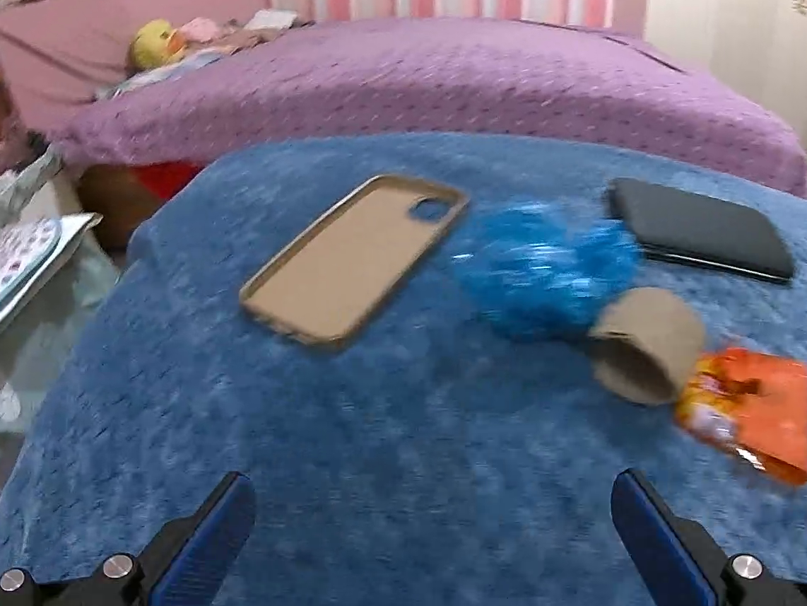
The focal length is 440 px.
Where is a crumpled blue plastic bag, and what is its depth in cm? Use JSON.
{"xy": [545, 272], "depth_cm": 18.1}
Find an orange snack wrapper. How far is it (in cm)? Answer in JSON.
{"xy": [757, 414], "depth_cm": 16.2}
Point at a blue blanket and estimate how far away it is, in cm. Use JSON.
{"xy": [361, 470], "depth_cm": 16.4}
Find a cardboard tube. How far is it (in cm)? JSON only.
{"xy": [647, 346], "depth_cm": 16.5}
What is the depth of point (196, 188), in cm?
31.6
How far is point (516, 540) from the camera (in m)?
0.145
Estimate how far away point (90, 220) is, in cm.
44.6
